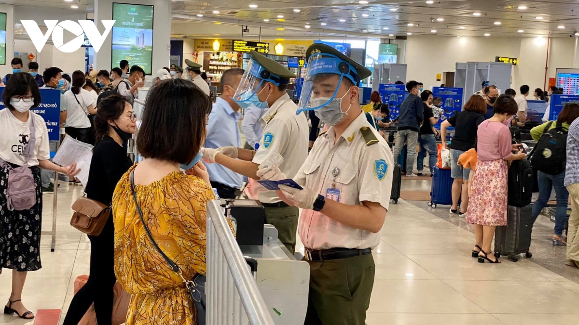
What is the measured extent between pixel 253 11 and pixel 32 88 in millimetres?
17649

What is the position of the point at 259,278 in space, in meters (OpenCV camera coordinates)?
(-0.10, 0.41, 2.10)

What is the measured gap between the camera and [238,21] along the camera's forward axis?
1011 inches

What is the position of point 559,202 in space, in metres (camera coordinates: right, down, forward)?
(3.07, 0.45, 6.82)

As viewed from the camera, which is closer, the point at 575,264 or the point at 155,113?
the point at 155,113

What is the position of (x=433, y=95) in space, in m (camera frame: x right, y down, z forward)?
(3.45, -1.61, 14.40)

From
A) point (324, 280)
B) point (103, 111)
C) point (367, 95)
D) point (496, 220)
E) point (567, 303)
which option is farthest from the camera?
point (367, 95)

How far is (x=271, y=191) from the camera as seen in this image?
3.39m

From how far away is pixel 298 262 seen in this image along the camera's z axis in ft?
6.97

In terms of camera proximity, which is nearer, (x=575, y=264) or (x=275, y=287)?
(x=275, y=287)

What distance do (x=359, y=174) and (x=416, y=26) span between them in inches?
898

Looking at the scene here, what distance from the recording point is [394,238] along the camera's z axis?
6.98 m

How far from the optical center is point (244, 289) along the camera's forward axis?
114 cm

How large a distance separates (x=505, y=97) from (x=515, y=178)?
0.82 m

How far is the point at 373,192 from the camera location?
7.36 ft

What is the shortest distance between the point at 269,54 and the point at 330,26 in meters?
8.66

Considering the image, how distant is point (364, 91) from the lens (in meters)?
19.1

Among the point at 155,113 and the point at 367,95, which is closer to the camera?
the point at 155,113

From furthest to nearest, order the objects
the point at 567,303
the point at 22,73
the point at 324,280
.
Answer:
the point at 567,303 > the point at 22,73 > the point at 324,280

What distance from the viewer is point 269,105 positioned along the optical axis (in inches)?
138

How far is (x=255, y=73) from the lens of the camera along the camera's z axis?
138 inches

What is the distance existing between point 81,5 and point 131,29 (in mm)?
5111

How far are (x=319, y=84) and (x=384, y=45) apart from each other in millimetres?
27442
